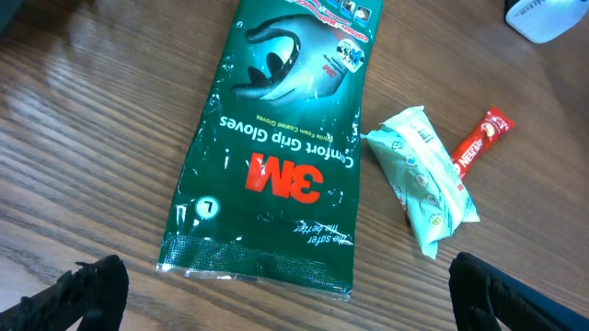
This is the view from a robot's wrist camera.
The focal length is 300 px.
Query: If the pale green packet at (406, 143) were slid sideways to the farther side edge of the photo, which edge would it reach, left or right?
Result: Left.
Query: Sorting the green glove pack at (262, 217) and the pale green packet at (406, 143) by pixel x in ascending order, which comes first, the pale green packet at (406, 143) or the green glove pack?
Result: The green glove pack.
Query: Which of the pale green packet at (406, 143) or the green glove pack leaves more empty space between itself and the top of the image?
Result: The green glove pack.
